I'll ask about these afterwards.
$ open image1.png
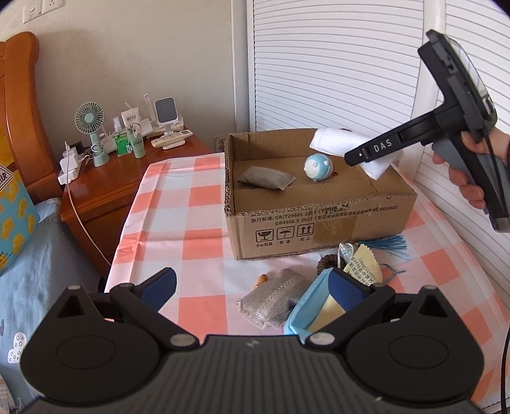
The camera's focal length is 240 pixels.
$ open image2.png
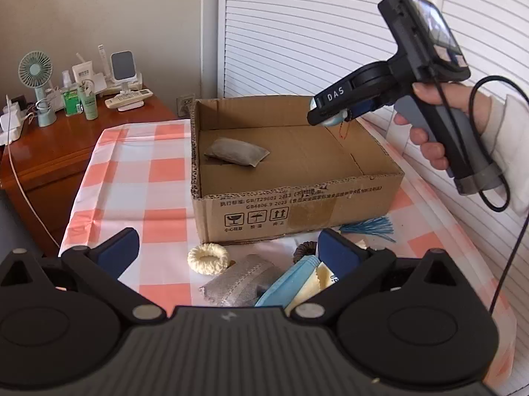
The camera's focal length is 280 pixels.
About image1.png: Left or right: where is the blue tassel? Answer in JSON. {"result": "right"}
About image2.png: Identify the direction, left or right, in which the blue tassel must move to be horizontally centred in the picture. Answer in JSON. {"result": "left"}
